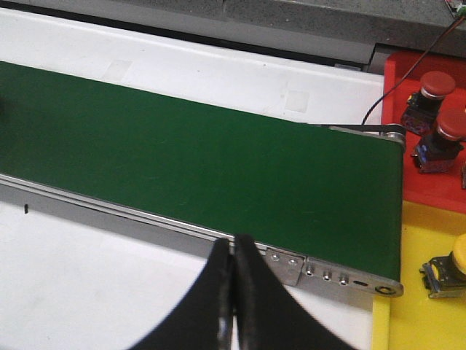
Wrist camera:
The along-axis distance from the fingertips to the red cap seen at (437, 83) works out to 32.3 centimeters.
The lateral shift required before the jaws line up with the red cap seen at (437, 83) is 23.1 centimeters to the right.
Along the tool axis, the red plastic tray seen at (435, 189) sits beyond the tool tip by 28.5 centimeters.
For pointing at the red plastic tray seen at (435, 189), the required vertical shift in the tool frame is down.
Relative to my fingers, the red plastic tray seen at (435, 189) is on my right.
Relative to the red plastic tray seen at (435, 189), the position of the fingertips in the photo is lower.
